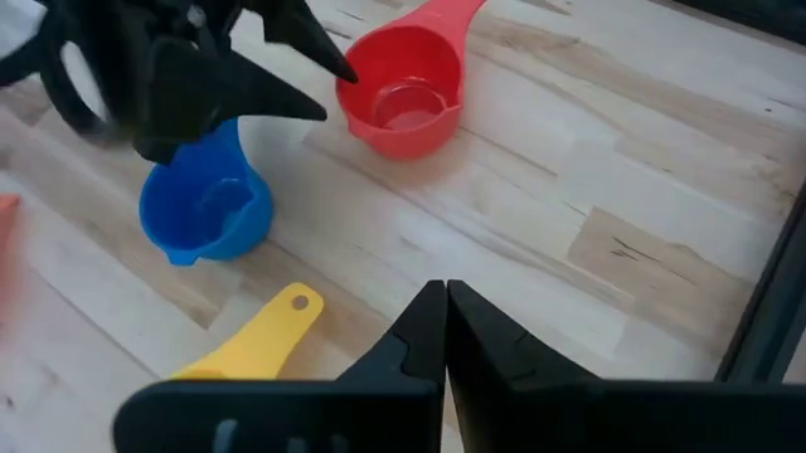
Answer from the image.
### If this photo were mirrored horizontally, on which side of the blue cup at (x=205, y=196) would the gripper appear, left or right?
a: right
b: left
b

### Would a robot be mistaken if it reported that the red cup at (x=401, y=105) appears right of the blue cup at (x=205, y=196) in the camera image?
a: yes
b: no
b

